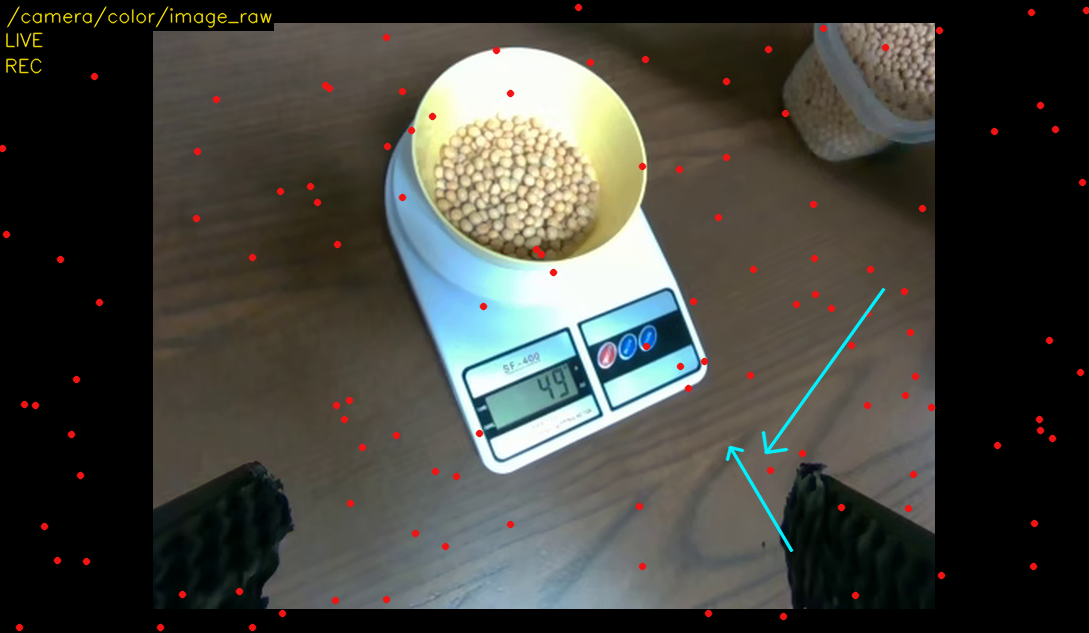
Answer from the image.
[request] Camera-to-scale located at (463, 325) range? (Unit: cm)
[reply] 29.4
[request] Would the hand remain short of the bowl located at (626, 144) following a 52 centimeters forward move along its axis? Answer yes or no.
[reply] No.
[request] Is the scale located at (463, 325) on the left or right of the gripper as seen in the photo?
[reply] left
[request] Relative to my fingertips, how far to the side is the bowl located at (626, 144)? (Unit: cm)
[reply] right by 4.7
